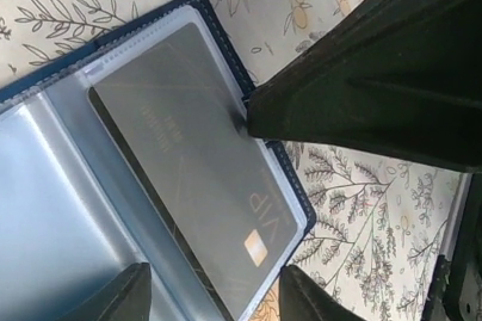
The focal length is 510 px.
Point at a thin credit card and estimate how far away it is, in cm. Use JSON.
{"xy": [165, 102], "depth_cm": 15.6}
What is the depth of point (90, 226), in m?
0.137
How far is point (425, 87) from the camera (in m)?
0.160
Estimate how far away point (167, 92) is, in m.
0.157
